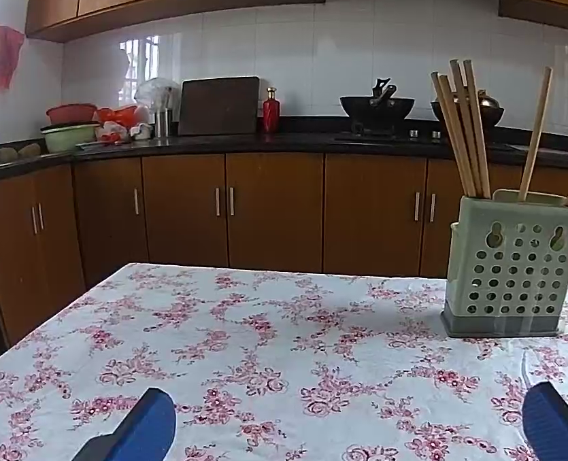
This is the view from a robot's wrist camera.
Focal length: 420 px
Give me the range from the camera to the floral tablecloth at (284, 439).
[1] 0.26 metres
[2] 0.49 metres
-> 1
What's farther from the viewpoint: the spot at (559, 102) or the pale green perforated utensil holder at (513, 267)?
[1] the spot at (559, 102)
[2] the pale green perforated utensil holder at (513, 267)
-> 1
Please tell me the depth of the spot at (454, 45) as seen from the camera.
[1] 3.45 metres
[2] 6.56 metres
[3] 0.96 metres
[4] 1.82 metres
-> 4
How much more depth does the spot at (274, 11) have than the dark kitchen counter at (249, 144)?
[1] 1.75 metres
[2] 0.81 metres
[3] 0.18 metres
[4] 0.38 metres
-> 4
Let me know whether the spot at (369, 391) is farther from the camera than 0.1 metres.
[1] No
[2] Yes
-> 2
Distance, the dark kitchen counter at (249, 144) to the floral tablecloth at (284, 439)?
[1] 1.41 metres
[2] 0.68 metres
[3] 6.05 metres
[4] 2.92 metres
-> 1
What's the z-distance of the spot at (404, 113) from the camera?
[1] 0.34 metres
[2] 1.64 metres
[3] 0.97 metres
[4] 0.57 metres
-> 2
